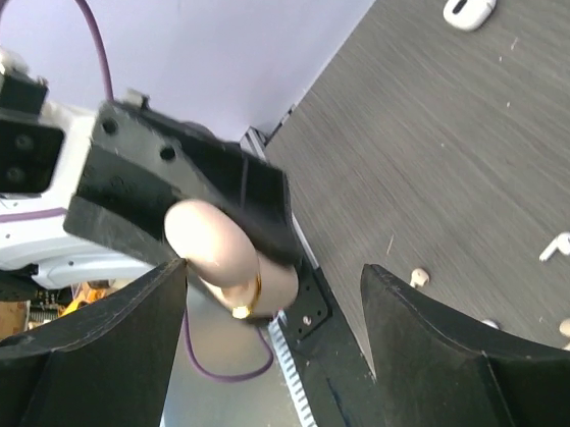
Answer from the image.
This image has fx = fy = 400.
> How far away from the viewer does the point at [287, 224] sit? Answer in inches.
about 7.3 in
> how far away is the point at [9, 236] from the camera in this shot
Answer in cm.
about 36.7 cm
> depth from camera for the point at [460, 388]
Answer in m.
about 0.068 m
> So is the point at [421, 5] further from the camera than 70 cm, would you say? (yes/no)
no
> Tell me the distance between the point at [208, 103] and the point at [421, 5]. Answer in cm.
about 36.6 cm
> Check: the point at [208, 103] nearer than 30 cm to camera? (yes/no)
no
